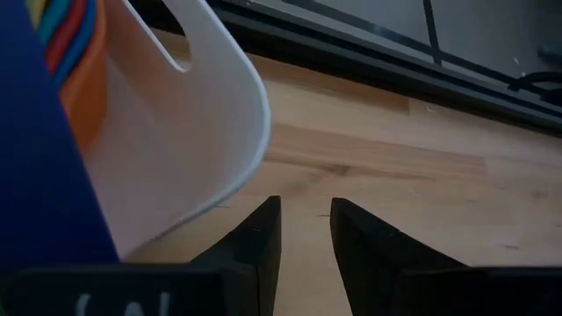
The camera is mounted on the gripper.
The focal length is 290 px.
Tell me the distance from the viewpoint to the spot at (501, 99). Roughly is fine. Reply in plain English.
That's 24 centimetres.

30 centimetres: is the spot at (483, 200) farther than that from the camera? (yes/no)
No.

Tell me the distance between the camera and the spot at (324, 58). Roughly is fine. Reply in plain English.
18 centimetres or so.

